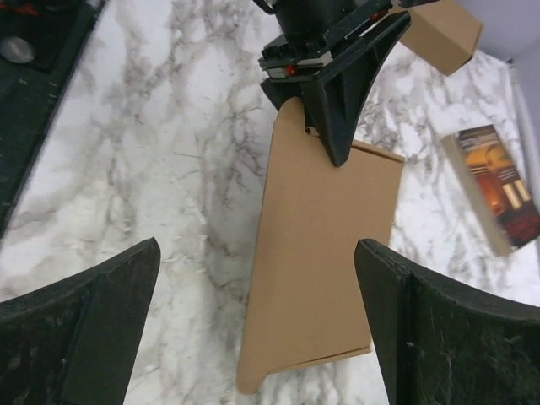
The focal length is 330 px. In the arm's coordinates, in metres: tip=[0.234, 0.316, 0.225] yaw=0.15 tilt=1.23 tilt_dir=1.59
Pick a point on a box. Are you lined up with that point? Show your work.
Box: at (306, 320)
Going straight down, the gripper lands at: (187, 284)
Error right in the picture ≈ 0.089 m
Error up in the picture ≈ -0.035 m
Picture right, in the arm's axes = (cos(yaw), sin(yaw)) = (cos(0.15), sin(0.15)) = (0.989, 0.149)
Picture up, in the arm's axes = (-sin(yaw), cos(yaw)) = (-0.149, 0.989)
Move = error right × picture right + error up × picture up = 0.089 × (0.989, 0.149) + (-0.035) × (-0.149, 0.989) = (0.093, -0.021) m
Target = tip + move = (0.234, 0.316) + (0.093, -0.021) = (0.327, 0.295) m
Length of the move = √(0.093² + (-0.021)²) = 0.095 m
Lined up (within 0.02 m)? 0.095 ≥ 0.02, so no
